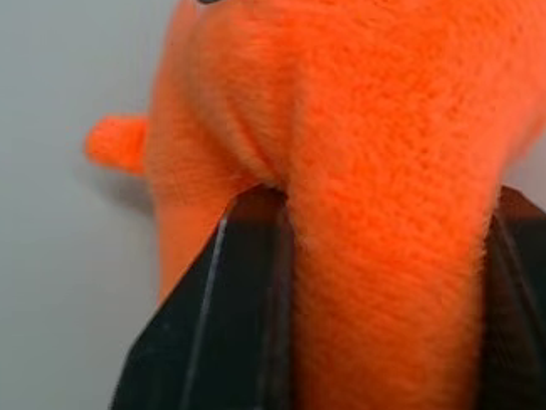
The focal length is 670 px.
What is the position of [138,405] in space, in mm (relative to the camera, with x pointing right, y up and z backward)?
(-12, -18, -64)

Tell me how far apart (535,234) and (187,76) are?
0.057 metres

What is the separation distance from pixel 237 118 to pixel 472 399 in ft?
0.151

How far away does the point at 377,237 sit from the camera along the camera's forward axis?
72mm

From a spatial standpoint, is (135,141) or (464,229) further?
(135,141)

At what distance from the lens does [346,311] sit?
0.238 feet

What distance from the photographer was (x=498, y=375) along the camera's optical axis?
69 mm

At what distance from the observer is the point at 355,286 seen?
7.2cm

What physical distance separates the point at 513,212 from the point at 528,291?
14mm

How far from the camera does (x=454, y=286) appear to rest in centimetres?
7.2

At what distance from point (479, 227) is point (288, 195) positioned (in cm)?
2.3

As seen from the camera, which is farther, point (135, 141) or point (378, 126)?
point (135, 141)

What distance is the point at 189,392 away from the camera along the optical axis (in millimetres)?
63

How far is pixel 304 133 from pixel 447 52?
20mm

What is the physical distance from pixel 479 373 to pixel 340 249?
2.1cm

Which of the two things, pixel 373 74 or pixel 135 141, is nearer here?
pixel 373 74

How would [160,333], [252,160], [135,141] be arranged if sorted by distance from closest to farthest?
[160,333]
[252,160]
[135,141]

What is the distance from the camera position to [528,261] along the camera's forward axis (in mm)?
68

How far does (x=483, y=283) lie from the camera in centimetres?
7.4

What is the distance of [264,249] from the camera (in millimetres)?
73

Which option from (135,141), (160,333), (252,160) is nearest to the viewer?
(160,333)

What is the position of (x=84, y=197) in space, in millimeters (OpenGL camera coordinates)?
(-39, 2, -141)

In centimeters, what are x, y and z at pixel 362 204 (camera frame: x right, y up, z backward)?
(1.0, 0.0, -7.3)
